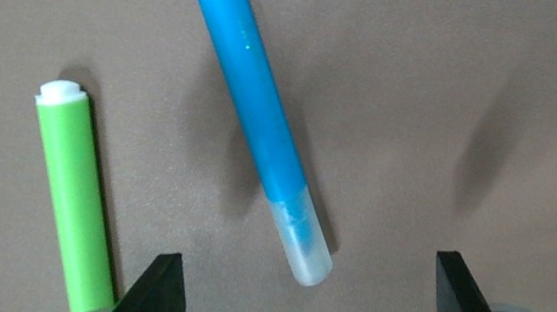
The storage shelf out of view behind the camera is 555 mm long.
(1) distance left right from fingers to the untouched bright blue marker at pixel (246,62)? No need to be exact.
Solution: 2 cm left
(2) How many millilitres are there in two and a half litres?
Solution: There are 2,500 millilitres in two and a half litres.
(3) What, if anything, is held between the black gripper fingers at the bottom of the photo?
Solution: Nothing
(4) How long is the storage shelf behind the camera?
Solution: The storage shelf is 555 mm long.
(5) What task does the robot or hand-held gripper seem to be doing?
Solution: It seems to be reaching down to pick up a marker.
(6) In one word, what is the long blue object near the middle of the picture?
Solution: Marker
